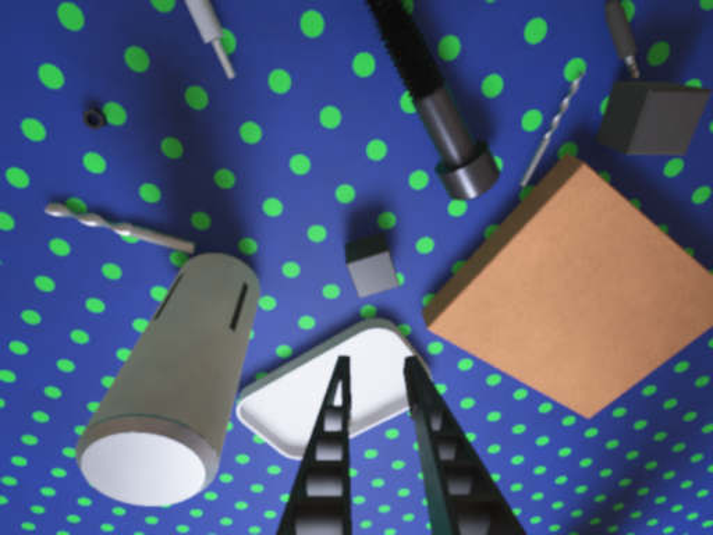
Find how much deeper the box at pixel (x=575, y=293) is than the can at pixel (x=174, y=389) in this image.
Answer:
4.2 inches
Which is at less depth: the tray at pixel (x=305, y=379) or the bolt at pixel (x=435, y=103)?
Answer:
the bolt
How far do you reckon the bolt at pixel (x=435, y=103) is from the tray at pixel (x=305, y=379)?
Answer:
8.5 inches
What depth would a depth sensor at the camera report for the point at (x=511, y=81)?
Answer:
8.8 inches
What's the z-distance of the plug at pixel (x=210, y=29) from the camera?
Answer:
7.7 inches
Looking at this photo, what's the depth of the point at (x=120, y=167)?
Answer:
9.2 inches
